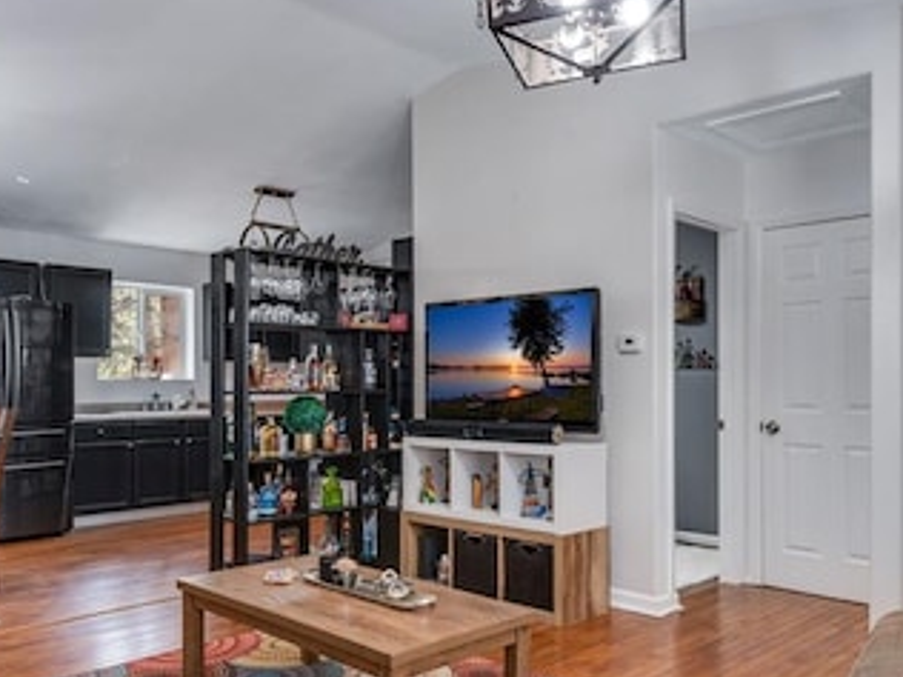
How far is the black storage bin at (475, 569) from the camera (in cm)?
440.6
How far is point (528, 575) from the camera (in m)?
4.172
